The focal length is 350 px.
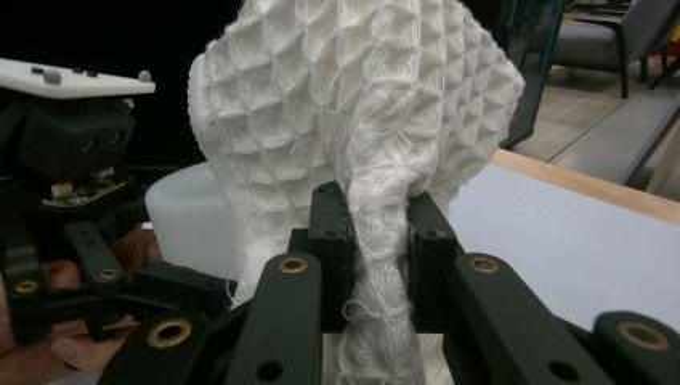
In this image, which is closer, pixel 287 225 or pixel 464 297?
pixel 464 297

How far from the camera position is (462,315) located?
0.07m

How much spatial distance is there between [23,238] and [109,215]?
3.7 cm

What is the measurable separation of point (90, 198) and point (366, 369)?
5.90 inches

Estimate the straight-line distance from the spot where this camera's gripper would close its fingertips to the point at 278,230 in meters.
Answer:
0.03

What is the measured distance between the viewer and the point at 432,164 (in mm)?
92

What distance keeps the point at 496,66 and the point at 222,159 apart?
96 millimetres

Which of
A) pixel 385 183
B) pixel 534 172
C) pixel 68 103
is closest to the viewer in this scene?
pixel 385 183

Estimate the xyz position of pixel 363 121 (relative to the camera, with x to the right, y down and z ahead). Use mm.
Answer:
(6, -18, 88)

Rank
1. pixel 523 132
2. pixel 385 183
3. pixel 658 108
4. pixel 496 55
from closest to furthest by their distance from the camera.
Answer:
pixel 385 183
pixel 496 55
pixel 523 132
pixel 658 108

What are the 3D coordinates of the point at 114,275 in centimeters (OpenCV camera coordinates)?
(-8.1, 3.0, 12.6)

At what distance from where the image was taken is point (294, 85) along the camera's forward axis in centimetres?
9.4

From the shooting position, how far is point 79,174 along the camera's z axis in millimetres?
159

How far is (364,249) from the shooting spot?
82mm

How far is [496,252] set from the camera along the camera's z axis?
32.3 centimetres

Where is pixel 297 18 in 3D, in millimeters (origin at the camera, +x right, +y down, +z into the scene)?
(-11, -45, 89)

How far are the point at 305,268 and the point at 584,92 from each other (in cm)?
330.7

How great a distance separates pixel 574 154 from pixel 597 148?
172mm

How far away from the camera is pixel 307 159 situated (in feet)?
0.34

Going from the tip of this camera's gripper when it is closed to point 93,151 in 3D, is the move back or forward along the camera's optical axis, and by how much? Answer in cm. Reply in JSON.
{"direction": "forward", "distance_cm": 4.7}

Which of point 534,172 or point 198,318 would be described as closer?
point 198,318

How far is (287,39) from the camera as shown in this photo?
0.298 ft

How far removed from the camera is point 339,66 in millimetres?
90

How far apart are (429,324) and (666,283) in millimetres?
324

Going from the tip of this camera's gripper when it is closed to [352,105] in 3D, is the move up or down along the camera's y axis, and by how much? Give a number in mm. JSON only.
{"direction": "up", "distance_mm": 29}

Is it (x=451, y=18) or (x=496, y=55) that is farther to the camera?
(x=496, y=55)

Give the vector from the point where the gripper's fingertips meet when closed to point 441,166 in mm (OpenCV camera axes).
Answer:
(25, -15, 3)
